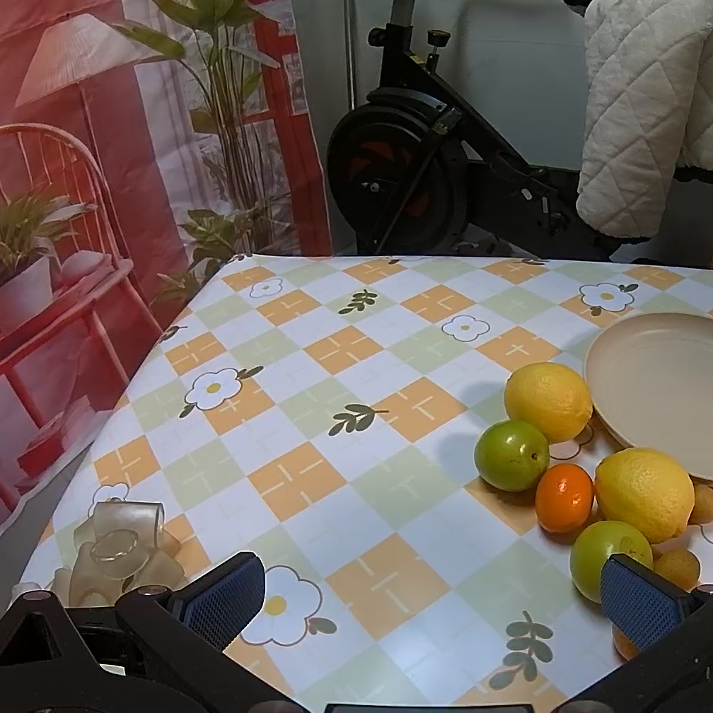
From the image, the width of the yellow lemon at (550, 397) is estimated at six centimetres.
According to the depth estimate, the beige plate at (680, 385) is forty centimetres from the camera.
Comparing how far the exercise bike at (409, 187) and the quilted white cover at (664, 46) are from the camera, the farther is the exercise bike.
